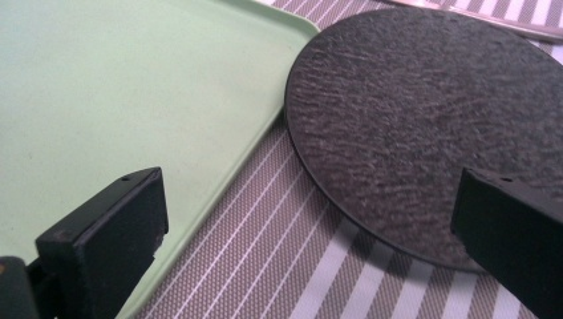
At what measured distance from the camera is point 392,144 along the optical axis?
19.1 centimetres

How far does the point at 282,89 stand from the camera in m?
0.222

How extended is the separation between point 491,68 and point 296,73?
15.4cm

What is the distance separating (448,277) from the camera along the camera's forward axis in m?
0.161

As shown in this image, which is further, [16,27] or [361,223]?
[16,27]

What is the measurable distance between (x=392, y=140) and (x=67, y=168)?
0.214 metres

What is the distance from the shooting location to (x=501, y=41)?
0.229 meters

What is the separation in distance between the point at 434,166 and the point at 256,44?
16.9 centimetres

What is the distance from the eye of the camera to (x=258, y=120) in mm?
207

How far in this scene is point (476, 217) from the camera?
8.0 cm

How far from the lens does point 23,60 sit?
0.754 feet

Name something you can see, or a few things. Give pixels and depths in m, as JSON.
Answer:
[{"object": "round dark slate-like plate", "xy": [425, 113], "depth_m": 0.206}, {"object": "grey-and-white striped placemat", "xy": [286, 265], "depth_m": 0.161}]

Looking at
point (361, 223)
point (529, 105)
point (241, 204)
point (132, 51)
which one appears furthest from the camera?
point (132, 51)

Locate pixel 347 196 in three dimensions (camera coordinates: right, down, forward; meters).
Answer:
(0.037, 0.021, 0.163)

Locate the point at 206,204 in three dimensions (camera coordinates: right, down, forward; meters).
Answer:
(-0.046, 0.027, 0.177)

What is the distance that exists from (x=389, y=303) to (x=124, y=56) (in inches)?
10.24

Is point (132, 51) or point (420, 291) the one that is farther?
point (132, 51)

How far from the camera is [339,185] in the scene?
0.548ft
